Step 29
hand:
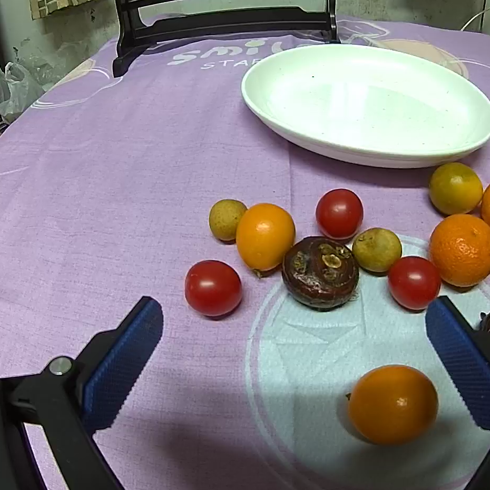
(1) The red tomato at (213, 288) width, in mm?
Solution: 30 millimetres
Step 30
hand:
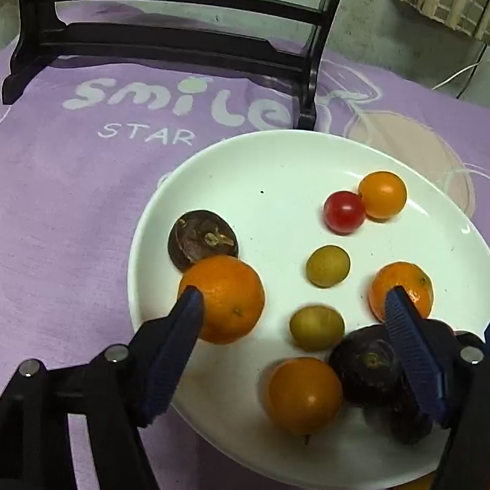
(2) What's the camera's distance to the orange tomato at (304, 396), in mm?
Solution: 123 millimetres
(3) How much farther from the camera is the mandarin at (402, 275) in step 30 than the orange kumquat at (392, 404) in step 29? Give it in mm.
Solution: 81 millimetres
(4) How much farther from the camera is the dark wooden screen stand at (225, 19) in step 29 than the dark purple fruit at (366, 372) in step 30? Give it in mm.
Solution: 310 millimetres
